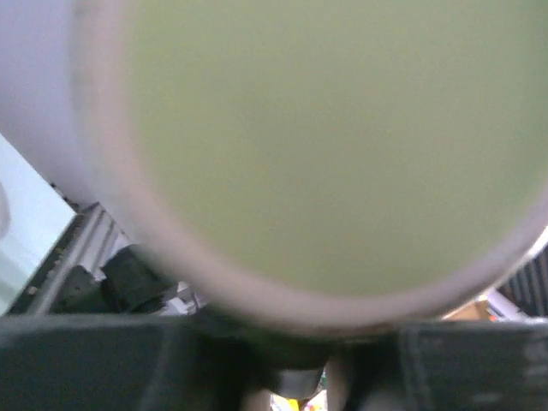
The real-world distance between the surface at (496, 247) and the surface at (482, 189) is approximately 1.0 centimetres.
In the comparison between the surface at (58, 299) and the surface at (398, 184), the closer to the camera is the surface at (398, 184).
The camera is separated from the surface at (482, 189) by 5.8 centimetres.
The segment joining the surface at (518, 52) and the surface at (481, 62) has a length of 0.7 centimetres.
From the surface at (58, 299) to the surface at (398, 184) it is 52.8 centimetres.
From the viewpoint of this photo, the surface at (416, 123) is 5.9 centimetres away.
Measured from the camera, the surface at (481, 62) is 6.0 centimetres away.
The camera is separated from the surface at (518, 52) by 6.0 centimetres.
